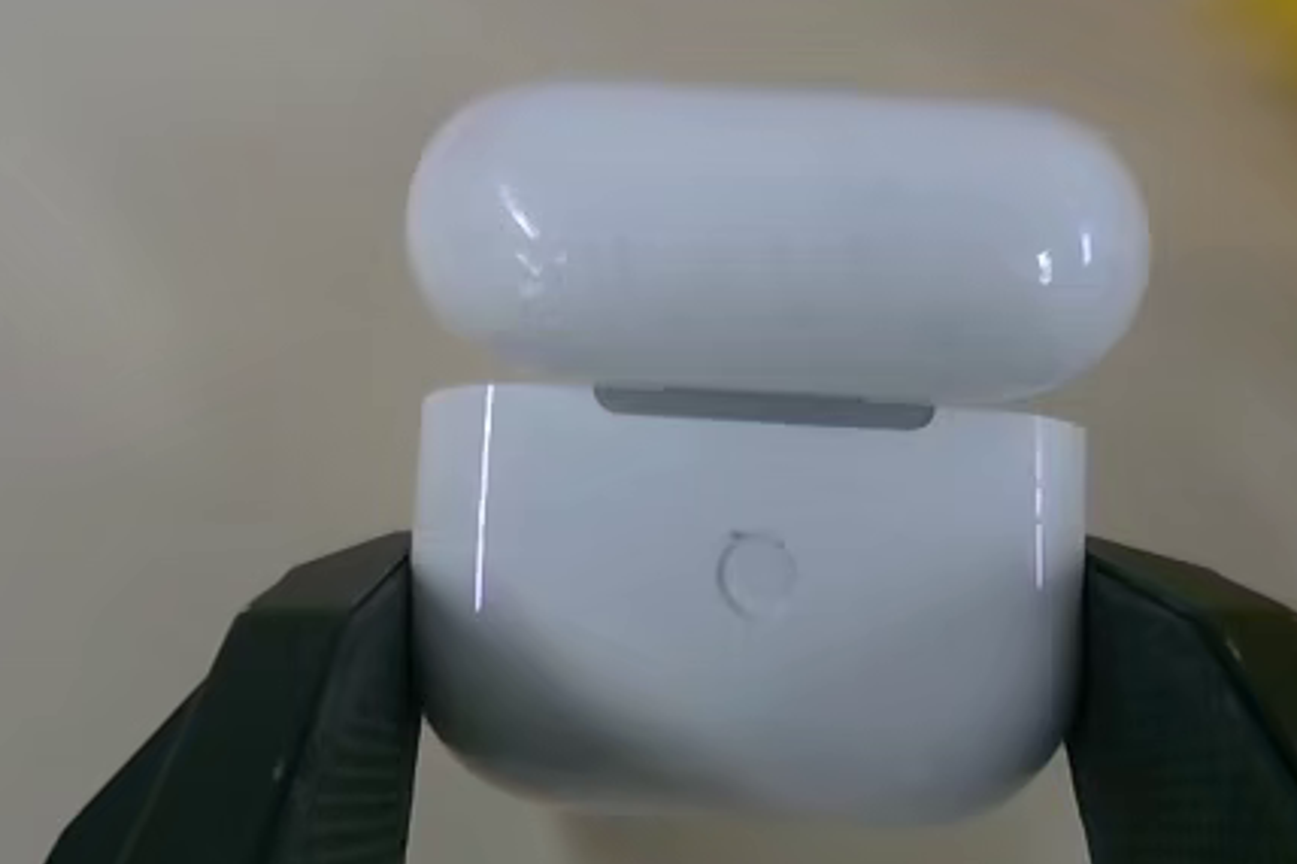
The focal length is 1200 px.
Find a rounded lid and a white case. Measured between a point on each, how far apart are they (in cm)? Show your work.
Rounded lid: pixel (777, 244), depth ≈ 7.8 cm
White case: pixel (753, 601), depth ≈ 8.5 cm
Difference in the image plane ≈ 2.4 cm
Depth difference = 8.5 - 7.8 = 0.7 cm
Straight-line distance = sqrt(difference in the image plane^2 + depth difference^2) = sqrt(2.4^2 + 0.7^2) = 2.5 cm
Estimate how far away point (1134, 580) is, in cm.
8.3
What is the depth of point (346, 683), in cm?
7.5
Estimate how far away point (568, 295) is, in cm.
7.9
